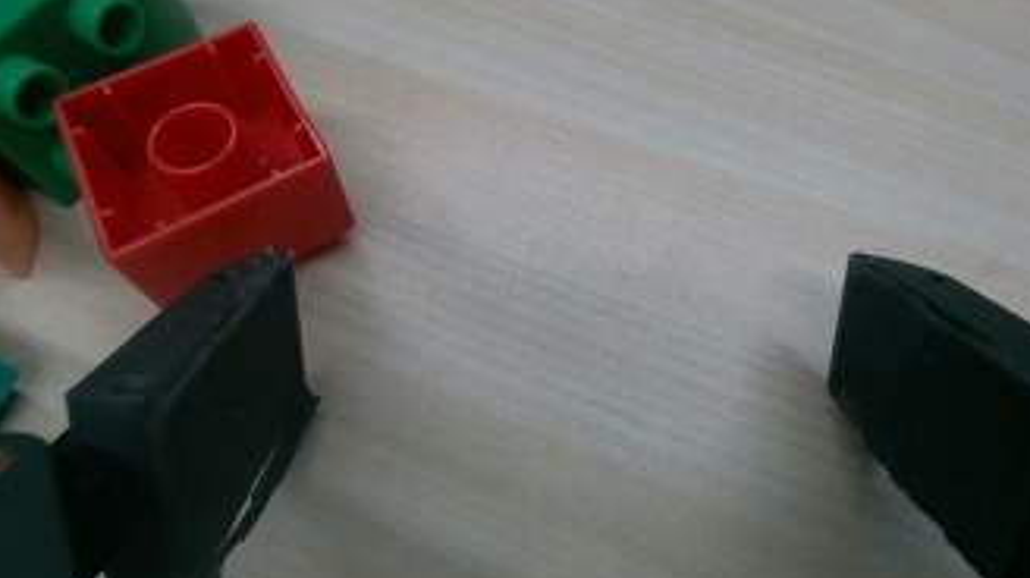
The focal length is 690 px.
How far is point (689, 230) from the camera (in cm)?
11.6
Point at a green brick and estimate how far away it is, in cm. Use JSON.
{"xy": [32, 17], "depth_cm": 9.8}
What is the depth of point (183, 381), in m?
0.060
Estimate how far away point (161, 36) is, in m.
0.122
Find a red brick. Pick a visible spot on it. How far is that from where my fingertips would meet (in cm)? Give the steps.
Where the fingertips would meet: pixel (561, 284), depth ≈ 11.2 cm
Red brick: pixel (202, 177), depth ≈ 9.6 cm
Ahead = object depth - fingertip depth = 9.6 - 11.2 = -1.6 cm
Right of the fingertips ≈ -5.2 cm
Down from the fingertips ≈ -1.6 cm
Total distance = sqrt(ahead^2 + right^2 + down^2) = sqrt((-1.6)^2 + (-5.2)^2 + (-1.6)^2) = 5.7 cm
